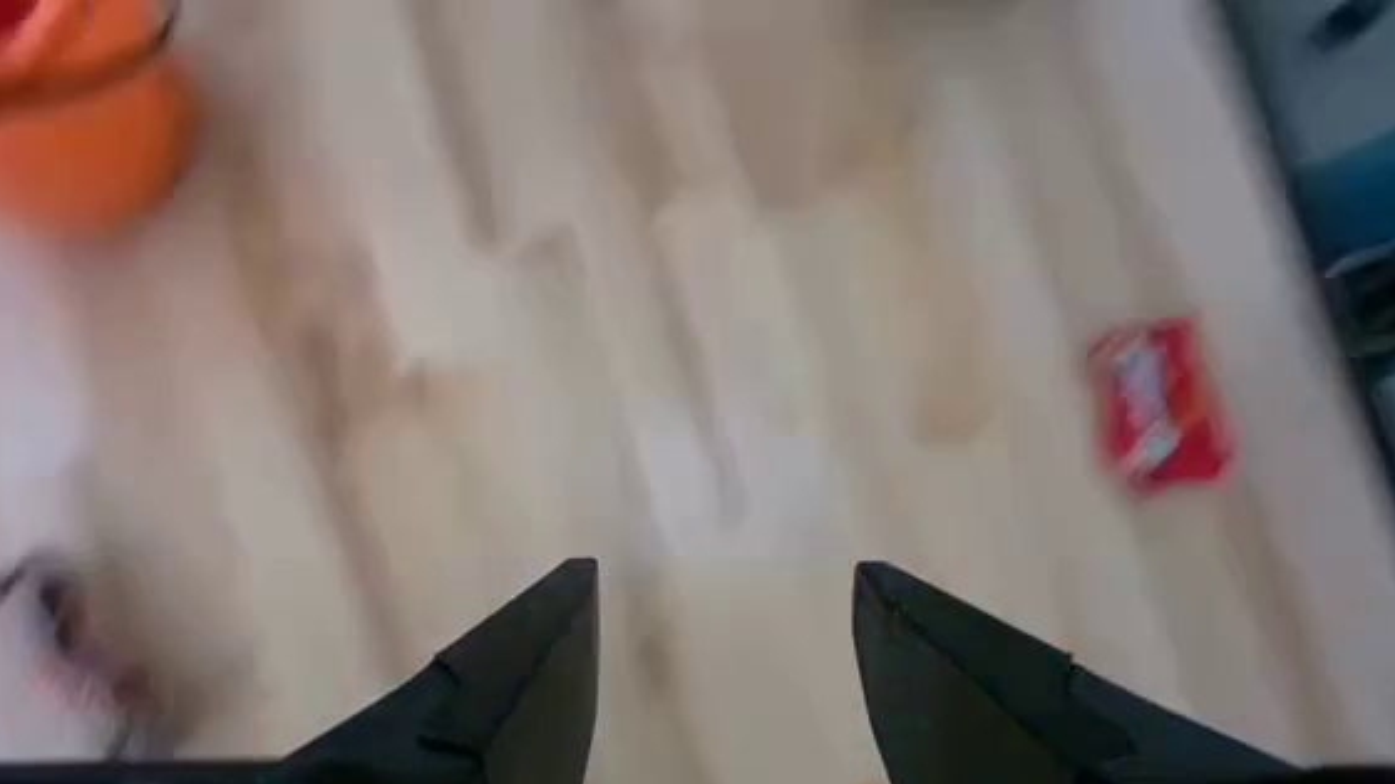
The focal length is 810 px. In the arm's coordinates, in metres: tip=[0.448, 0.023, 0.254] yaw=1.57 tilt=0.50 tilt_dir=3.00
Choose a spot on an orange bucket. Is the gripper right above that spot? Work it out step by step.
Orange bucket: pixel (31, 88)
Spot straight below the gripper: (640, 582)
Error right in the picture ~ -0.183 m
Error up in the picture ~ 0.143 m
Picture right, in the arm's axes = (cos(yaw), sin(yaw)) = (cos(1.57), sin(1.57)) = (0.001, 1.000)
Picture up, in the arm's axes = (-sin(yaw), cos(yaw)) = (-1.000, 0.001)
Move = error right * picture right + error up * picture up = -0.183 * (0.001, 1.000) + 0.143 * (-1.000, 0.001) = (-0.143, -0.183) m
Goal = tip + move = (0.448, 0.023) + (-0.143, -0.183) = (0.305, -0.160) m
Length of the move = sqrt((-0.143)**2 + (-0.183)**2) = 0.232 m
Lined up (within 0.02 m)? 0.232 >= 0.02, so no
